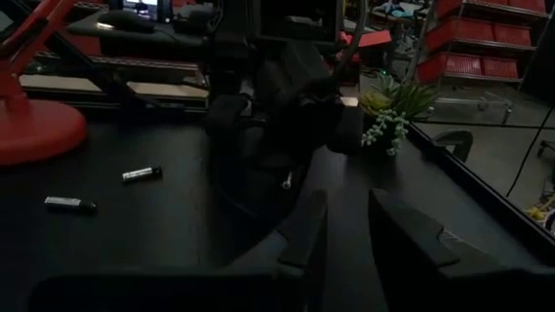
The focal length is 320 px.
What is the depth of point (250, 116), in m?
0.382
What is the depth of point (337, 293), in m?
0.285
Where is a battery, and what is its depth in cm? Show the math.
Position in the image: (59, 203)
Edge pixels: (44, 202), (95, 206)
Size in the image = sqrt((95 - 44)^2 + (206 - 202)^2) = 51 px
Physical size: about 4.8 cm
Distance from the camera = focal length * physical size / size in the image = 320 * 4.8 / 51 = 30.1 cm
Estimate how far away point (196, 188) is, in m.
0.378
